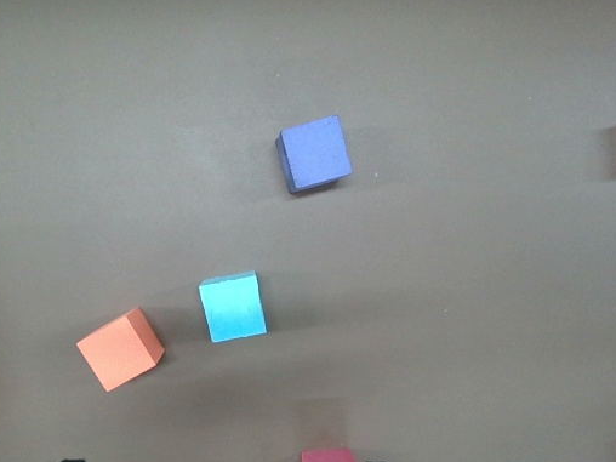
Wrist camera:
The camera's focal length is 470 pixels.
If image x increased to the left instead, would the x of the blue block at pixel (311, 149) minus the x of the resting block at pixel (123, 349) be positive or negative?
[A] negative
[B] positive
[A] negative
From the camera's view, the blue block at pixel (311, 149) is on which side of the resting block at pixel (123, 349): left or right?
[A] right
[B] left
[A] right
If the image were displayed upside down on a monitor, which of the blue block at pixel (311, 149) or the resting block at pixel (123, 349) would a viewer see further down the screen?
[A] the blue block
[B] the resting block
[A] the blue block
